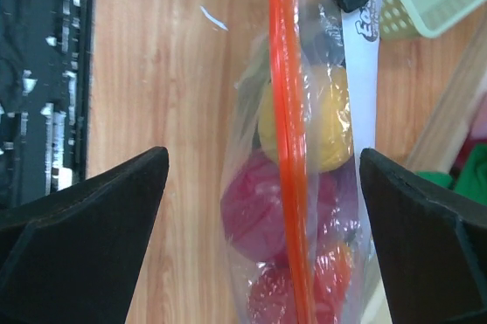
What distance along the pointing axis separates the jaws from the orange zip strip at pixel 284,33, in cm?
about 3.3 cm
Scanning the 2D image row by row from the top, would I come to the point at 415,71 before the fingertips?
yes
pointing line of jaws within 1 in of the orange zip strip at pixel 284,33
no
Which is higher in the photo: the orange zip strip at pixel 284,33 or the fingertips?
the orange zip strip at pixel 284,33
